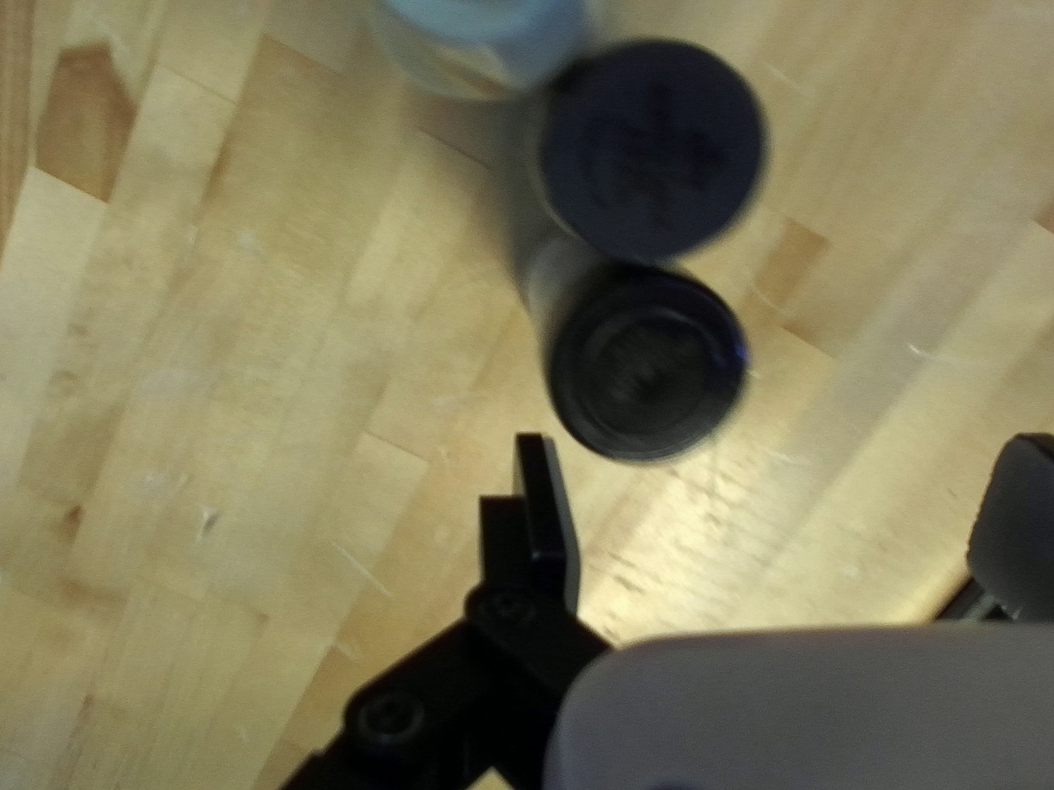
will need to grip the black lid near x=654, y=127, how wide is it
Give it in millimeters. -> 42 mm
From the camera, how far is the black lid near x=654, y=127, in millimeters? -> 145 mm
